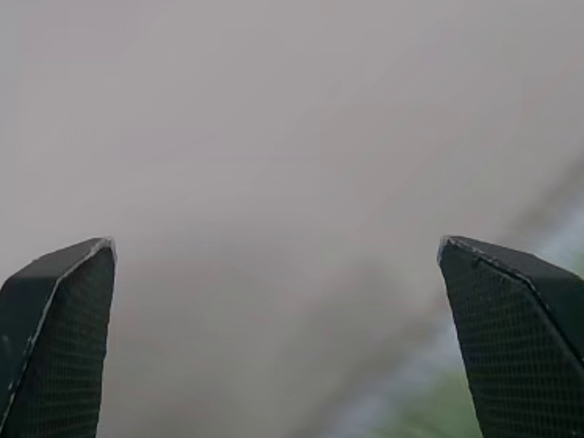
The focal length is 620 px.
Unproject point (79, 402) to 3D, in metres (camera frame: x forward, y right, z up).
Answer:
(0.076, -0.027, -0.024)

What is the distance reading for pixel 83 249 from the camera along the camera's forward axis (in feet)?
0.29

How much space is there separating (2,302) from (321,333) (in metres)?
0.07

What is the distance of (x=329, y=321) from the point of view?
0.13 m

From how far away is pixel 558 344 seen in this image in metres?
0.07

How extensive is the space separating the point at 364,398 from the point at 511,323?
46mm

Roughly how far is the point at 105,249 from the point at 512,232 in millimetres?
87

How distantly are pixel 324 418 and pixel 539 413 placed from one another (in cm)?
5.1

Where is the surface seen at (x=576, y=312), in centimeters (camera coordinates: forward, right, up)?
(7.4, 3.2, -1.1)

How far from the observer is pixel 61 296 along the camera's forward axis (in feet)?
0.24

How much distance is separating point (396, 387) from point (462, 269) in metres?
0.03

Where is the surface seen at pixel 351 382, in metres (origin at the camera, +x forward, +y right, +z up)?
(0.122, 0.011, -0.032)

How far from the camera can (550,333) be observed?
73 millimetres

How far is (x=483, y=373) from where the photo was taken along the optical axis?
0.09m

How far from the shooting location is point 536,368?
0.08 meters

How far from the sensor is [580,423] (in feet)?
0.22

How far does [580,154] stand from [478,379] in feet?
0.24

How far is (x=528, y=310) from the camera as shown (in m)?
0.08
